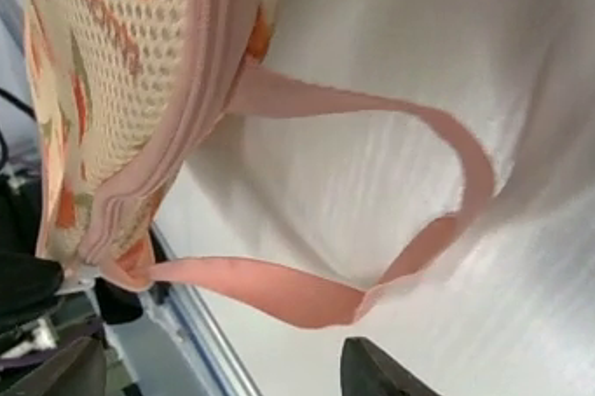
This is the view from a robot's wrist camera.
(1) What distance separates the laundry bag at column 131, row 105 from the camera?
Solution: Approximately 14.4 centimetres.
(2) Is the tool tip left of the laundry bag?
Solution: no
